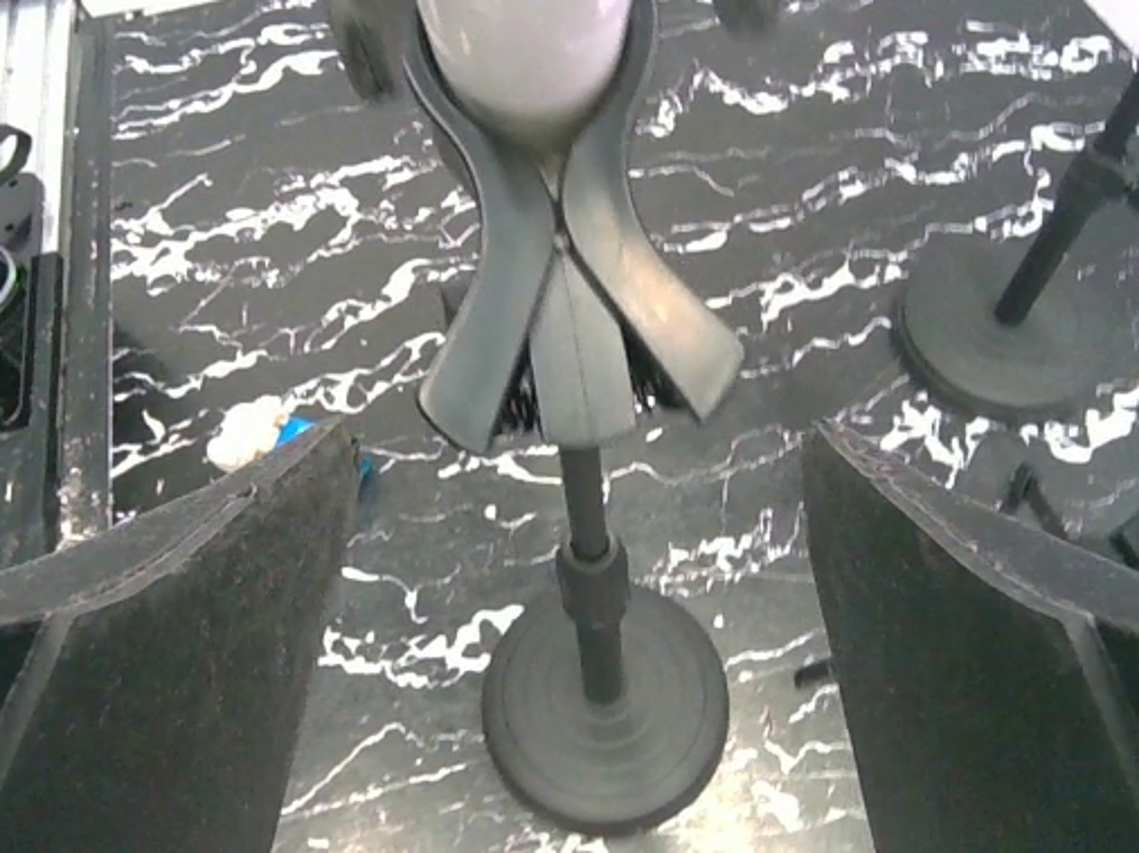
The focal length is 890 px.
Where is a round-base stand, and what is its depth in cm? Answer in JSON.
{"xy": [606, 770], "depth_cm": 37.7}
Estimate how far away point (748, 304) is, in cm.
51.7
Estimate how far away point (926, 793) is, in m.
0.095
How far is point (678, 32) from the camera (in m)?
0.645
